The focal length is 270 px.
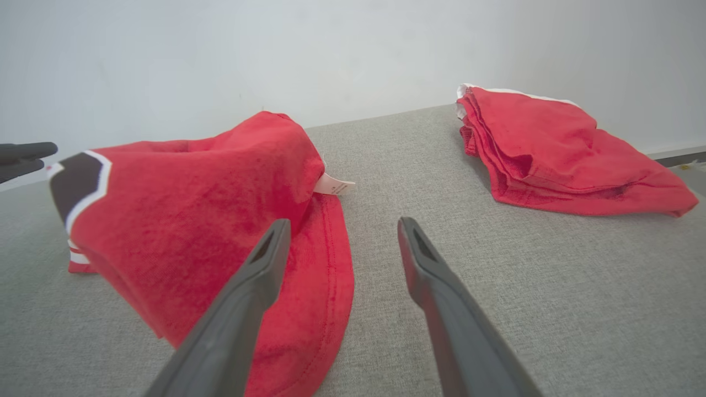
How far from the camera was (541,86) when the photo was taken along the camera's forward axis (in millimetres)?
557

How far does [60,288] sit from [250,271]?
24.6cm

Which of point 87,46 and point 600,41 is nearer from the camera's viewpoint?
point 87,46

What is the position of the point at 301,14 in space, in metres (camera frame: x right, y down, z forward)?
(-0.087, -0.354, 0.457)

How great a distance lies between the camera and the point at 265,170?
0.552ft

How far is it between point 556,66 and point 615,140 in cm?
40.9

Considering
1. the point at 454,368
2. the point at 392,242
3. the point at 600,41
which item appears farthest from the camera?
the point at 600,41

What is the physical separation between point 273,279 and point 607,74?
2.632 feet

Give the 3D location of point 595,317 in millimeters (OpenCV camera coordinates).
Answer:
(141, 57, 151)

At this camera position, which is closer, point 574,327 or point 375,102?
point 574,327

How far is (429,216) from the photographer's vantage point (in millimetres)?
220

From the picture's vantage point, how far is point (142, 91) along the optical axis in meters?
0.51

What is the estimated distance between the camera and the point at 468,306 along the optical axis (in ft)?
0.23

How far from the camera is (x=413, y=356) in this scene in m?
0.15

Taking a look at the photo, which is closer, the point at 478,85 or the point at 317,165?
the point at 317,165

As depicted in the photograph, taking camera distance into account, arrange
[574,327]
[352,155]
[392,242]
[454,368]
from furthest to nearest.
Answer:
[352,155], [392,242], [574,327], [454,368]

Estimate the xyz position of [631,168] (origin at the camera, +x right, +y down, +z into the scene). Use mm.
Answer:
(212, -39, 196)

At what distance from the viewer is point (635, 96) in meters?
0.58

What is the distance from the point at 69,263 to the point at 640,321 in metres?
0.41

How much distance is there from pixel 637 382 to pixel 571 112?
253mm

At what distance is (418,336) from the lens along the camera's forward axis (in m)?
0.15

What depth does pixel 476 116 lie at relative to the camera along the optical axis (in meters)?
0.26

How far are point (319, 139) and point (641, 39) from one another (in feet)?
2.30
